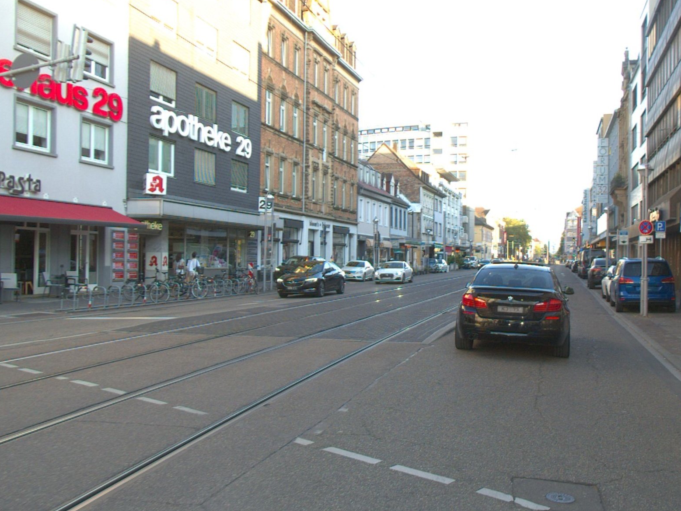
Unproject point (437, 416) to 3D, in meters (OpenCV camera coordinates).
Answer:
(0.95, 1.51, 6.91)

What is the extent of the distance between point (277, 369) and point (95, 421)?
11.0 feet

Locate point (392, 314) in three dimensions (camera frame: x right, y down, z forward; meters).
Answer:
(1.42, 1.52, 18.98)

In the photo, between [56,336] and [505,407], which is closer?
[505,407]

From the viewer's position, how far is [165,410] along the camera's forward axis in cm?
705

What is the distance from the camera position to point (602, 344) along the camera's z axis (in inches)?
539

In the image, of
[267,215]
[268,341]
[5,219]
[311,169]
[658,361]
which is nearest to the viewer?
[658,361]

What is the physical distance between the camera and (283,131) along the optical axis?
151ft

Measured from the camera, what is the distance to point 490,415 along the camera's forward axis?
701 centimetres

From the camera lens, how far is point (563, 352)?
36.3 feet

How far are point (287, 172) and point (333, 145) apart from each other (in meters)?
9.32

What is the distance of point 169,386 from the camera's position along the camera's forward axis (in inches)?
326

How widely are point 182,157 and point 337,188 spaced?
80.4ft

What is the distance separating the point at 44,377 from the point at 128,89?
73.3 ft

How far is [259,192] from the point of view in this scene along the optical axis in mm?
41565

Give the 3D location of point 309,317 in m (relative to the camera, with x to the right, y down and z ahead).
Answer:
(-0.78, 1.50, 18.07)

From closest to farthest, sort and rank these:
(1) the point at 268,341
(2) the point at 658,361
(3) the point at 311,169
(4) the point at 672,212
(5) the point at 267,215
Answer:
(2) the point at 658,361, (1) the point at 268,341, (4) the point at 672,212, (5) the point at 267,215, (3) the point at 311,169

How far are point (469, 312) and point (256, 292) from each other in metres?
22.3

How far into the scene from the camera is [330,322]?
16.4 m

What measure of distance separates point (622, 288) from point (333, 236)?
33581 millimetres

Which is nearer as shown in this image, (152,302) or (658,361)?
(658,361)

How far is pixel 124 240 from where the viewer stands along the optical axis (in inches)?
1146

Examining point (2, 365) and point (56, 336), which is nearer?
point (2, 365)
